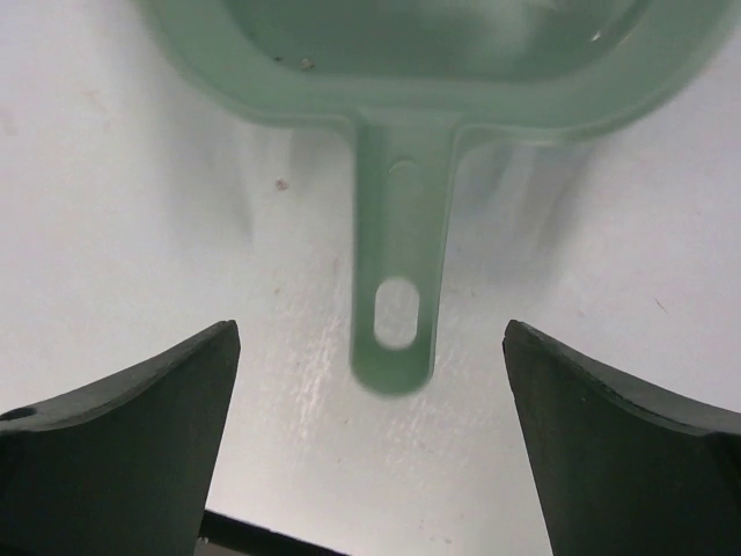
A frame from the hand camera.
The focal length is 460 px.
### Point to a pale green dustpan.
(463, 81)

